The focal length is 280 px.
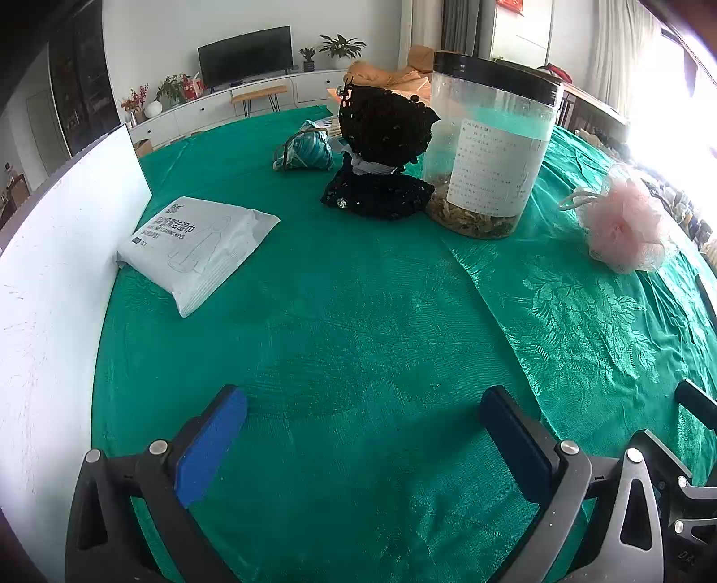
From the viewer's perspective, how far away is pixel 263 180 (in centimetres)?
22.3

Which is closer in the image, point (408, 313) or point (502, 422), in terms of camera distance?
point (502, 422)

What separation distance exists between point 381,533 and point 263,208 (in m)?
0.22

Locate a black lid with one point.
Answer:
[499, 76]

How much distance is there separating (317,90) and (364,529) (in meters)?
2.87

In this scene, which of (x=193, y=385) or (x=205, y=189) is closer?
(x=193, y=385)

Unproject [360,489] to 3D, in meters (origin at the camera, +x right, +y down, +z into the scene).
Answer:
(-0.001, 0.070, 0.090)

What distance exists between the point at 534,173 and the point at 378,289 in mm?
129

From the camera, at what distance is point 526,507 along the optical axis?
7.9 centimetres

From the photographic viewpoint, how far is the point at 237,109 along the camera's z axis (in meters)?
1.88

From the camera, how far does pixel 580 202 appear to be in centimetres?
16.6

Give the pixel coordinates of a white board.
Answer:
(49, 278)

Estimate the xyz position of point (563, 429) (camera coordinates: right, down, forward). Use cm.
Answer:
(9.7, 5.8, 9.8)

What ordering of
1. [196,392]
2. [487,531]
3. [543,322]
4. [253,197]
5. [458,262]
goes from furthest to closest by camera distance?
[253,197] → [458,262] → [543,322] → [196,392] → [487,531]

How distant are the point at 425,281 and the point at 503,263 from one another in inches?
2.28

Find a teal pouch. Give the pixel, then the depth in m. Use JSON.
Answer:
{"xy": [307, 148], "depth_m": 0.211}

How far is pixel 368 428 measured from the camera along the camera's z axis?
0.344 ft

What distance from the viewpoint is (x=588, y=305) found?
14.1 centimetres

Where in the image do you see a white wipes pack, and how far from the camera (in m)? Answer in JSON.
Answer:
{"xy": [197, 249], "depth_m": 0.142}

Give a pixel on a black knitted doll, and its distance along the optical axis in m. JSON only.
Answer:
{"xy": [381, 148], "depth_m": 0.157}

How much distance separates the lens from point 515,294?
0.15 meters

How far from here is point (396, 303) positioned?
14.2 cm
